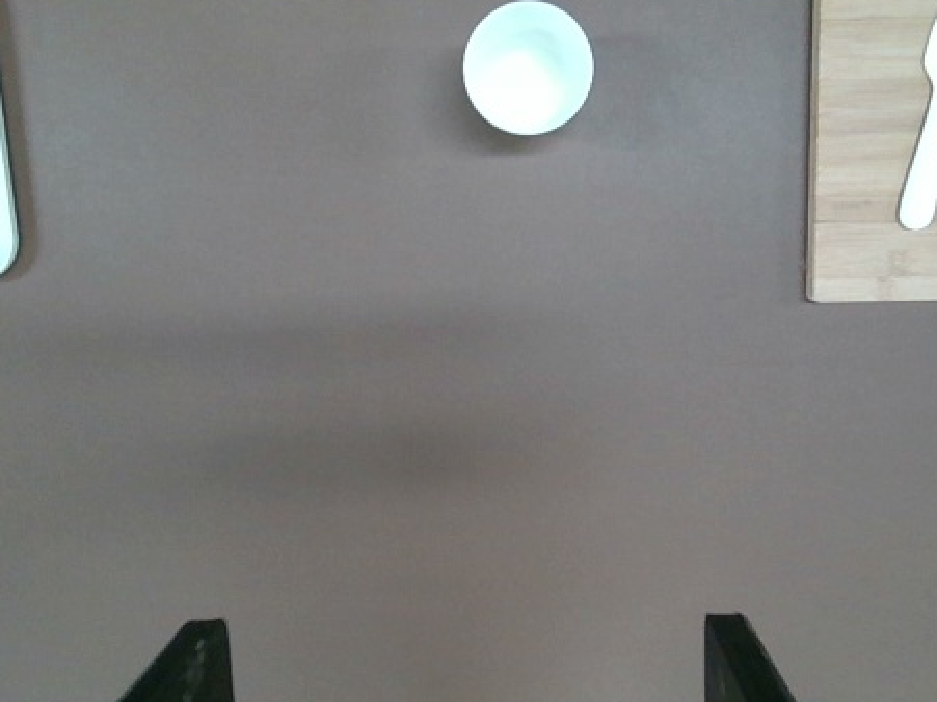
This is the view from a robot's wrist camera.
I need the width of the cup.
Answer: ~7.5 centimetres.
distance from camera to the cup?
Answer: ~48.0 centimetres.
